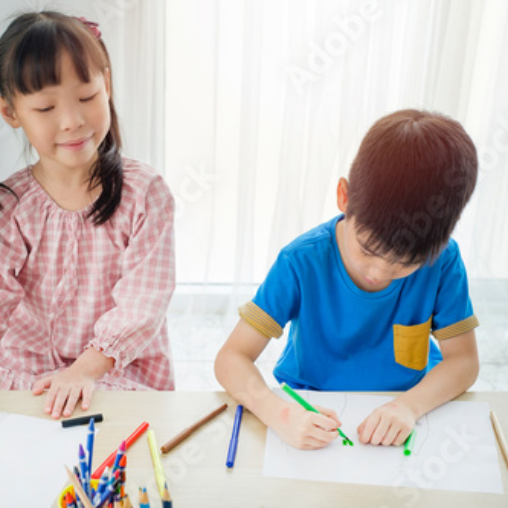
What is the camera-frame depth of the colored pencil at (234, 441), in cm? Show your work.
Opposite edges: (240, 405), (229, 469)
Real size across the line of sight ≈ 8.9 cm
Apparent size = √((240 − 229)² + (469 − 405)²) = 65 px
Focal length ≈ 730 px
Depth = focal length × real size ÷ apparent size = 730 × 8.9 ÷ 65 = 100.0 cm
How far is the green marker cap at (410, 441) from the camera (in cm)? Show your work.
Opposite edges: (413, 429), (408, 456)
Real size across the line of sight ≈ 3.7 cm
Apparent size = √((413 − 408)² + (456 − 429)²) = 27 px
Depth = focal length × real size ÷ apparent size = 730 × 3.7 ÷ 27 = 100.0 cm
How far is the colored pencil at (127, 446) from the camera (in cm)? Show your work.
Opposite edges: (92, 478), (148, 423)
Real size across the line of sight ≈ 10.6 cm
Apparent size = √((148 − 92)² + (478 − 423)²) = 78 px
Depth = focal length × real size ÷ apparent size = 730 × 10.6 ÷ 78 = 99.2 cm
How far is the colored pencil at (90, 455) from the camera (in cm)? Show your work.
Opposite edges: (94, 417), (88, 485)
Real size across the line of sight ≈ 8.0 cm
Apparent size = √((94 − 88)² + (485 − 417)²) = 68 px
Depth = focal length × real size ÷ apparent size = 730 × 8.0 ÷ 68 = 85.9 cm
